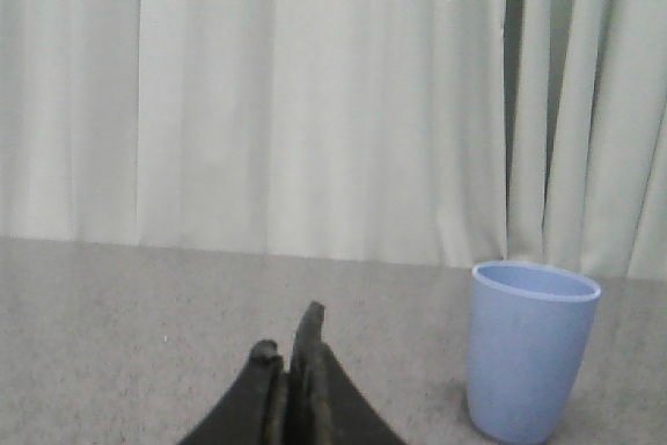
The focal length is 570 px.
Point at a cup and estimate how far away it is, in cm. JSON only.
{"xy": [527, 351], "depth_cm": 35.3}
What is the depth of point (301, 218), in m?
0.795
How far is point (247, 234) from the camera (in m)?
0.800
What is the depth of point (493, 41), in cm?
73.1
